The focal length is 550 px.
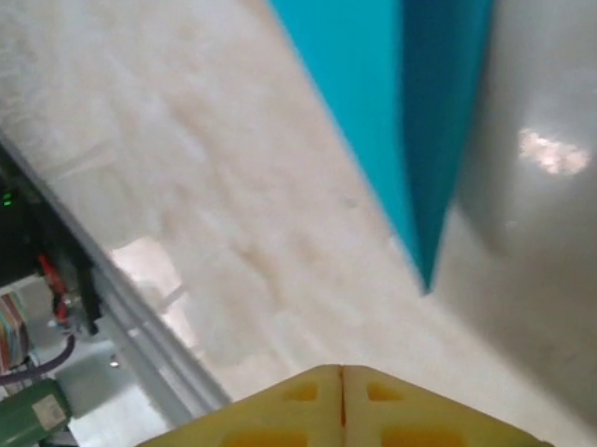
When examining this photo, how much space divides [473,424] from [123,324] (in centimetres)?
28.8

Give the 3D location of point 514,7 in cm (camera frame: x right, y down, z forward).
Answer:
(2.9, -2.9, 7.0)

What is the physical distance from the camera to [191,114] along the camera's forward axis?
0.159m

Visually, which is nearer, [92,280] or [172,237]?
[172,237]

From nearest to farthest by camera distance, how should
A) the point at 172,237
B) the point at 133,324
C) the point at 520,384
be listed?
the point at 520,384 < the point at 172,237 < the point at 133,324

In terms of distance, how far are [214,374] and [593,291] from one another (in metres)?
0.179

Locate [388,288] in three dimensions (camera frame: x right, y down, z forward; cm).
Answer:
(1.9, 1.4, 11.6)

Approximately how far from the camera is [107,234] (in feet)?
0.925

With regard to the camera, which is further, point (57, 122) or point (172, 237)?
point (57, 122)

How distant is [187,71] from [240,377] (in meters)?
0.113

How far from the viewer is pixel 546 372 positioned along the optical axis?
0.295 feet

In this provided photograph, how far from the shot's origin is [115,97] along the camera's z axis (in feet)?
0.666

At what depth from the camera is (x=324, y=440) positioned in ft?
0.224

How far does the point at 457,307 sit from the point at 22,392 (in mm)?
762

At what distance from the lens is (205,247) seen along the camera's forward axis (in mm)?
186

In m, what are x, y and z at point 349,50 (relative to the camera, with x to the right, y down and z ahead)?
(0.008, -0.028, 0.085)

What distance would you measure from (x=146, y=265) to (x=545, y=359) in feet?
0.632

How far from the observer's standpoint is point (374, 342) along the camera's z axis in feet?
0.419

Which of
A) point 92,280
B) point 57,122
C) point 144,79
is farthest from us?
point 92,280

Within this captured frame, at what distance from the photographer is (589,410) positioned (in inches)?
3.37

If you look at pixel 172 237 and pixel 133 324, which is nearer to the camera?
pixel 172 237

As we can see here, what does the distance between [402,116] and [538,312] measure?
39 mm

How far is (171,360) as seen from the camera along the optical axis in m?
0.275
